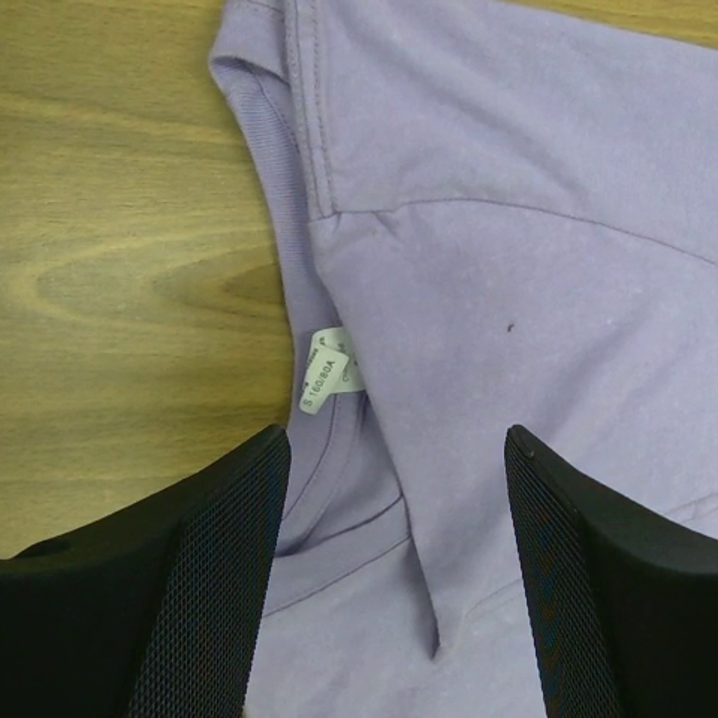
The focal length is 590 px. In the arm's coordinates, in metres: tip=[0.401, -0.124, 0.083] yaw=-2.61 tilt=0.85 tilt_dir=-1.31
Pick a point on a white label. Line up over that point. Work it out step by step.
White label: pixel (328, 376)
Where the gripper would land: (346, 395)
Gap right in the image ~ -0.006 m
Gap up in the image ~ 0.007 m
Image right, in the arm's axes = (cos(yaw), sin(yaw)) = (cos(-2.61), sin(-2.61)) = (-0.862, -0.507)
Image up, in the arm's axes = (-sin(yaw), cos(yaw)) = (0.507, -0.862)
Move = gap right * image right + gap up * image up = -0.006 * (-0.862, -0.507) + 0.007 * (0.507, -0.862) = (0.009, -0.003) m
Target = tip + move = (0.401, -0.124) + (0.009, -0.003) = (0.410, -0.127) m
Length of the move = sqrt(0.009**2 + (-0.003)**2) = 0.009 m
Lined up before the move (within 0.02 m)? 0.009 < 0.02, so yes
